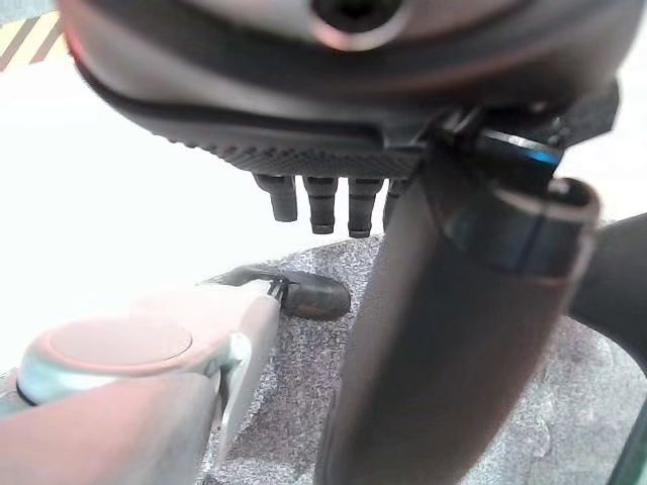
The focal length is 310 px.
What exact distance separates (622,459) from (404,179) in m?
0.226

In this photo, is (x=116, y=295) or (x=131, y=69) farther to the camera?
(x=116, y=295)

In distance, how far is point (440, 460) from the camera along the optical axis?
0.075 m

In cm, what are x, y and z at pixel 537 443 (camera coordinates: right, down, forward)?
(35.2, 33.1, 53.2)

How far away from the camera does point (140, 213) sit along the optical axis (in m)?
0.494

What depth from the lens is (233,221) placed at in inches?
19.86

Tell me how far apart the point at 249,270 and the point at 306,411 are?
247mm

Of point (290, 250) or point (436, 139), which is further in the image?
point (290, 250)

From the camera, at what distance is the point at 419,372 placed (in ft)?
0.217

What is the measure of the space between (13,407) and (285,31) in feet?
0.644

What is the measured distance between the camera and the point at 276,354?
1.627 feet

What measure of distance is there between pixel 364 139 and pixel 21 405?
192 mm

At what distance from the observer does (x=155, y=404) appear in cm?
13.3

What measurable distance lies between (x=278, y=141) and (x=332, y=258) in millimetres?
454

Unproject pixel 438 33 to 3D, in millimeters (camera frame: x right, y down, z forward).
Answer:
(15, -32, 44)

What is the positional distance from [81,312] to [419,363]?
1.902 ft

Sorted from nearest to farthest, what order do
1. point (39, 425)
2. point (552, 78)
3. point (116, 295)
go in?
point (552, 78) < point (39, 425) < point (116, 295)

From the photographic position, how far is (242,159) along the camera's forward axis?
7.9 cm

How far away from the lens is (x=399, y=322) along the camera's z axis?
0.215 feet

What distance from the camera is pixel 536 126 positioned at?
5.9 centimetres

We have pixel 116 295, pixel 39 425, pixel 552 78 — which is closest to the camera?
pixel 552 78

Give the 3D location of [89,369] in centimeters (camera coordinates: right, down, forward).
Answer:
(-11.0, 5.1, 13.6)

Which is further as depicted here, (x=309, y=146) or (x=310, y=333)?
(x=310, y=333)
